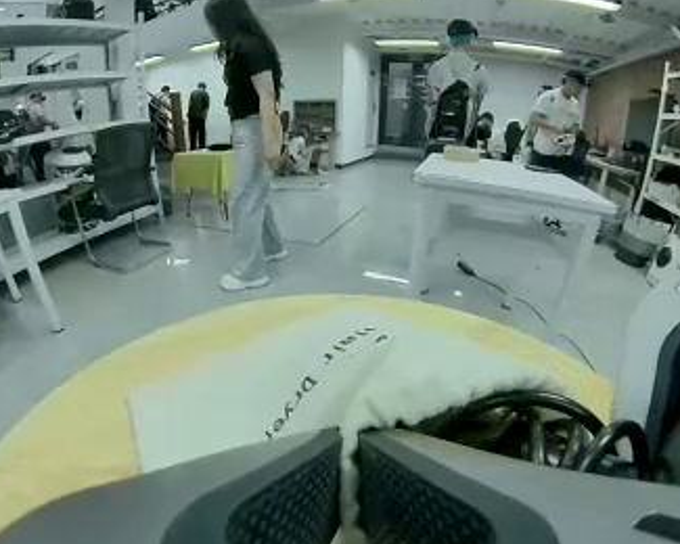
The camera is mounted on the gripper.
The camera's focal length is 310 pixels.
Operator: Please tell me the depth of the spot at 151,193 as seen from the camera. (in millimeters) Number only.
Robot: 2190
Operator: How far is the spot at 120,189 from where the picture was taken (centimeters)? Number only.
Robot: 193.4
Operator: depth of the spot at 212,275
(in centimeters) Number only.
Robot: 209.0
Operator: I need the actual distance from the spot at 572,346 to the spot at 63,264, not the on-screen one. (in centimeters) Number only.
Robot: 364.9
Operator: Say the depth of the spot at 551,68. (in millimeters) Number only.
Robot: 5007
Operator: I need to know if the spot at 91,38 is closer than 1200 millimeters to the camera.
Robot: No.
